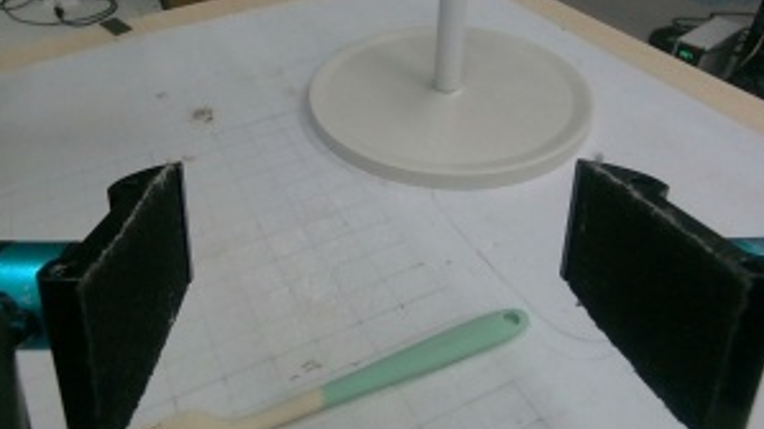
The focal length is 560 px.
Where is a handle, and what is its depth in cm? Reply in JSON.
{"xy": [496, 325], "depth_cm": 26.3}
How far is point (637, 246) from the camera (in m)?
0.08
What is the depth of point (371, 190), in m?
0.35
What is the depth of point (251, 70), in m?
0.48
